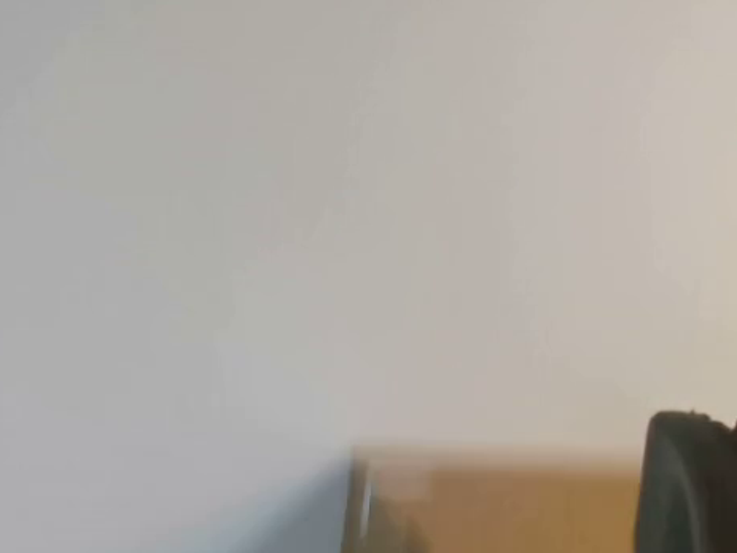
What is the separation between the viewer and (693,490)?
0.094 meters

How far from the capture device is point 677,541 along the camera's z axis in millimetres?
100

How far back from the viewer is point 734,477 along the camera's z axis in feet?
0.313

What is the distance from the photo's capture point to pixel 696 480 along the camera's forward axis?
0.095 meters

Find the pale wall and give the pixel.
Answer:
[328, 123]
